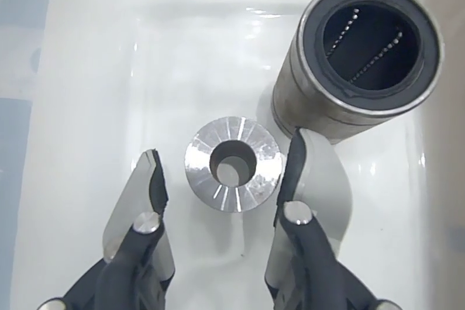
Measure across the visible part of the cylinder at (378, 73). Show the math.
True size ~ 4.8 cm
Endpoints: (292, 41), (429, 93)
Size in the image = sqrt((429 - 292)**2 + (93 - 41)**2) = 147 px
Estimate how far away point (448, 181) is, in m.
0.140
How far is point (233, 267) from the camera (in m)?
0.152
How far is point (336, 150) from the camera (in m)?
0.159
